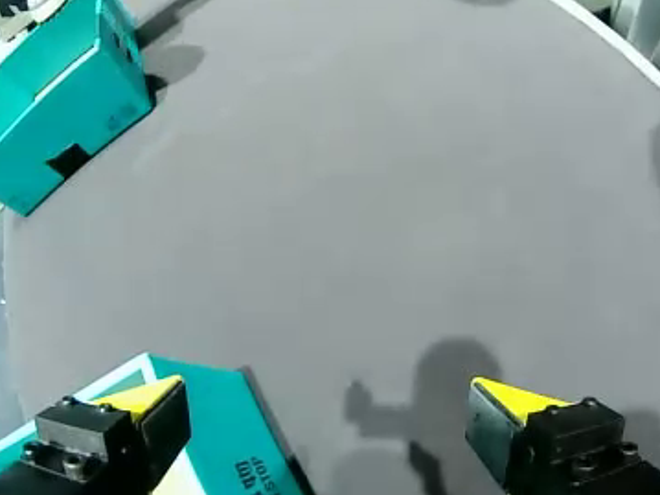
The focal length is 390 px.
**The spot at (500,6) is how far from the camera? Reply in plain English.**
I'd estimate 44.7 centimetres.

**How far apart, point to point, are the spot at (230,87) and the spot at (159,148)? Reply in plain English.**
Around 12.6 centimetres.

**How far back from the lens is the spot at (559,105)? Reply in plain English.**
Looks like 36.9 centimetres.

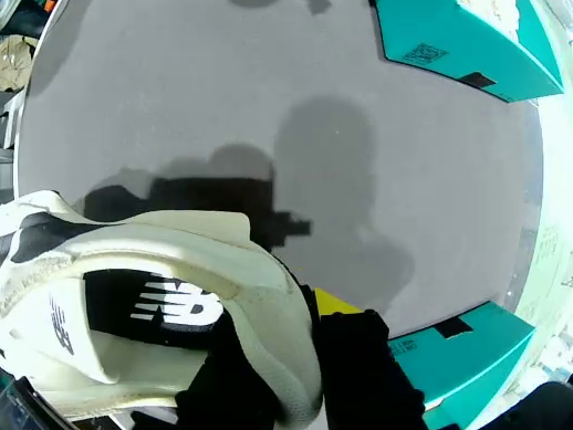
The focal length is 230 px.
**The spot at (358,96) is how far from the camera? Reply in plain English.**
I'd estimate 23.3 centimetres.

**How far apart, point to point, are the spot at (188,48) and the spot at (426,306)? Reply in plain English.**
Around 48.2 centimetres.

**How far back from the lens is the spot at (422,213)? Reply in plain English.**
Looks like 26.6 centimetres.

